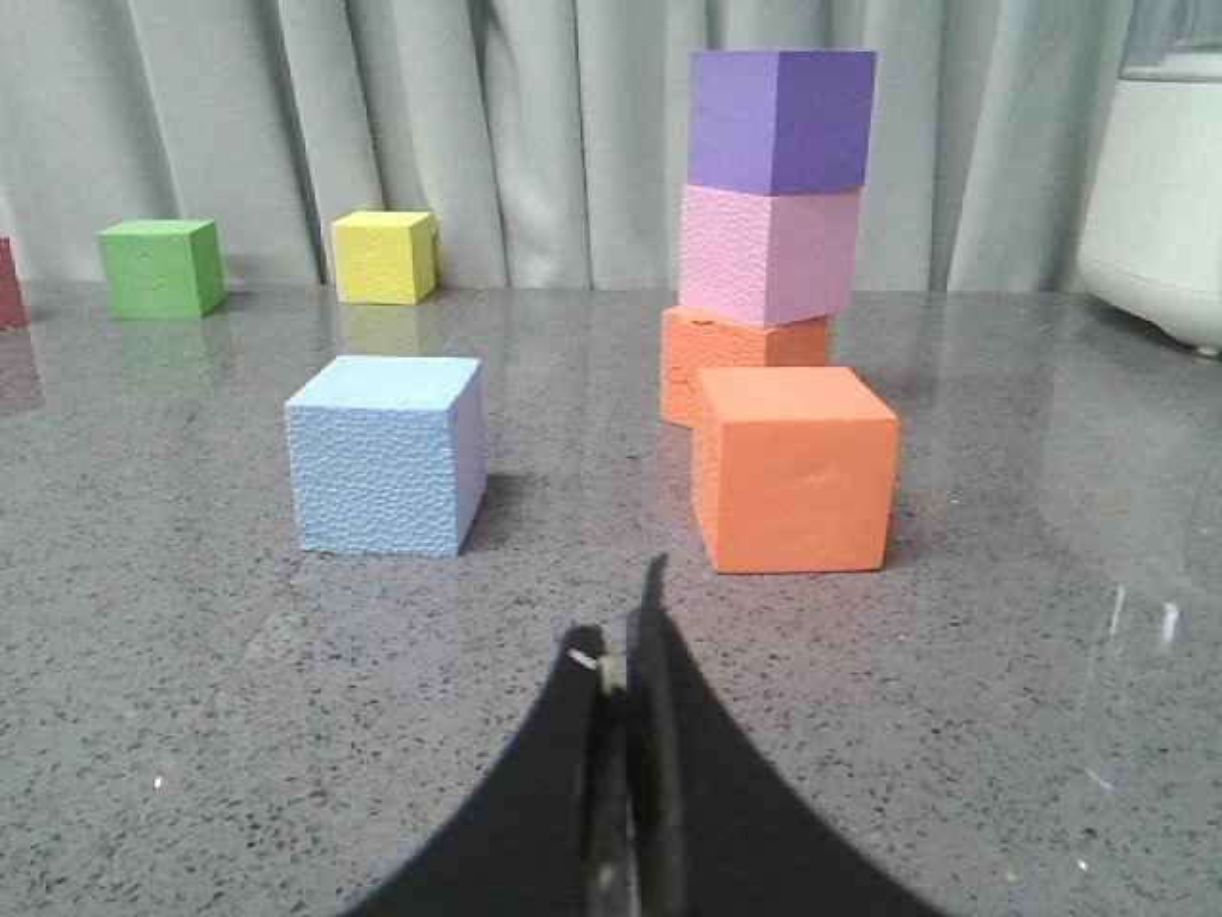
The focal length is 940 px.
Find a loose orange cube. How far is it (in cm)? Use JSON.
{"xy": [797, 469], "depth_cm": 32.9}
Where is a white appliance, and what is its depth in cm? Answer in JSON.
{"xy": [1156, 191], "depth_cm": 59.4}
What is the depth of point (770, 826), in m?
0.072
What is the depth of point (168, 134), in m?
0.727
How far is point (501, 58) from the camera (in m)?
0.725
